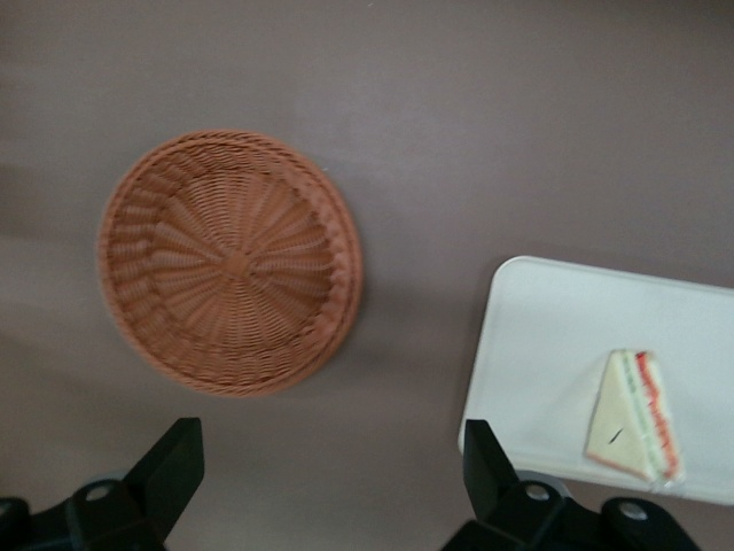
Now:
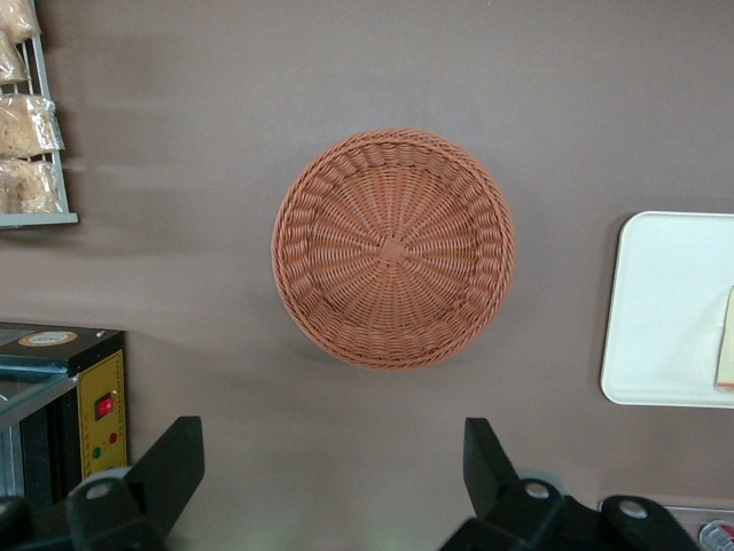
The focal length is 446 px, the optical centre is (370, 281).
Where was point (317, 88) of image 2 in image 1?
[175, 76]
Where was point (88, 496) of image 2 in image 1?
on the gripper
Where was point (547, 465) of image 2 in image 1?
[396, 518]
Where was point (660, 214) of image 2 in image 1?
[538, 260]
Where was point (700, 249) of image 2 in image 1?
[579, 305]
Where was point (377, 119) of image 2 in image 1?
[238, 118]
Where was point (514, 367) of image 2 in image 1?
[367, 408]
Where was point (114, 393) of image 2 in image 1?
out of view
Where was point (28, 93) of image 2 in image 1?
out of view
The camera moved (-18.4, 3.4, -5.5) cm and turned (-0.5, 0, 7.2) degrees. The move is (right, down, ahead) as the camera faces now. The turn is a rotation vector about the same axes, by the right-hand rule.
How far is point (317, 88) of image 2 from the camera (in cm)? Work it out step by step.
Same point in image 1: (175, 76)
Lens distortion: small
Corrected for the turn = (175, 76) rotated by (0.5, 0, -7.2) degrees = (150, 97)
Parallax in x = 150 - 317 = -167 px
Pixels from centre = 150 - 370 = -220 px
Depth = (focal length * move right - pixels from centre * move ahead) / parallax = (446 * (-18.4) - (-220) * (-5.5)) / (-167) = (-8206.4 - 1210) / (-167) = -9416.4 / (-167) = 56.4 cm
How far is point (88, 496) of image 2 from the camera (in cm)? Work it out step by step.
Same point in image 1: it moves with the camera, so can't triangulate
Estimated depth ~ 10.2 cm
